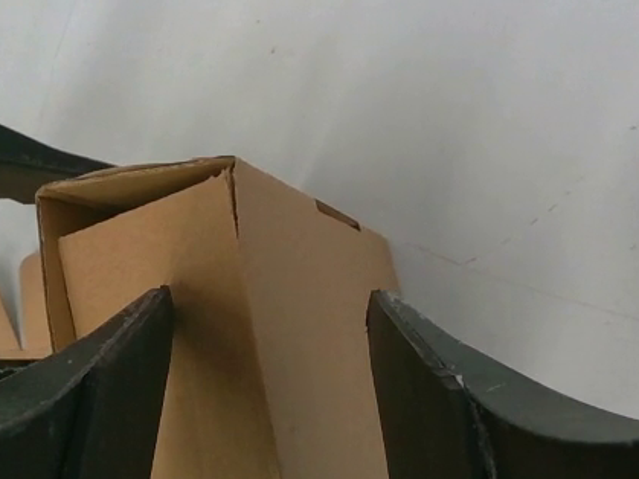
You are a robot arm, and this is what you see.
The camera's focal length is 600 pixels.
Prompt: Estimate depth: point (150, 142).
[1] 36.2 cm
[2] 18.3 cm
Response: [1]

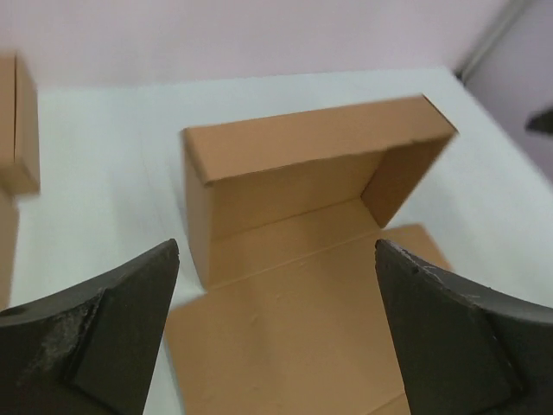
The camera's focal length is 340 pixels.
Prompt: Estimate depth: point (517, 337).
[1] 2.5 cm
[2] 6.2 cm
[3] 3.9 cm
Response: [2]

